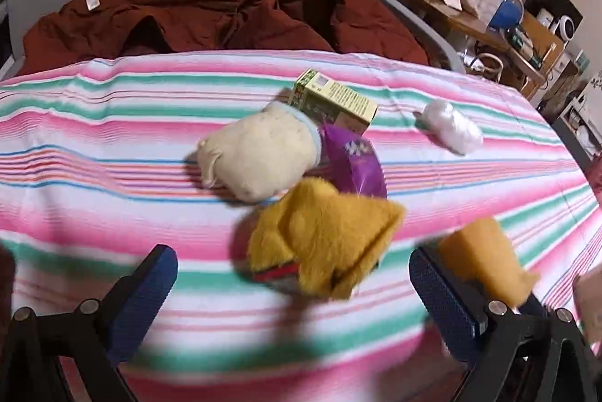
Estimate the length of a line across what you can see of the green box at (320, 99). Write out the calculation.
Real size ≈ 7.0 cm
Edge pixels: (293, 86), (370, 123)
Size in the image = √((370 - 293)² + (123 - 86)²) = 85 px
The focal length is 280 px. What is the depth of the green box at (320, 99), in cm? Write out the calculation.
Depth = focal length · real size / size in the image = 280 · 7.0 / 85 = 23.1 cm
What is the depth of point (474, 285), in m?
0.14
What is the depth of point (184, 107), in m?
0.22
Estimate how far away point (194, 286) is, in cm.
13.5
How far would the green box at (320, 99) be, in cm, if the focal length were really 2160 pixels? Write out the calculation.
Depth = focal length · real size / size in the image = 2160 · 7.0 / 85 = 177.9 cm
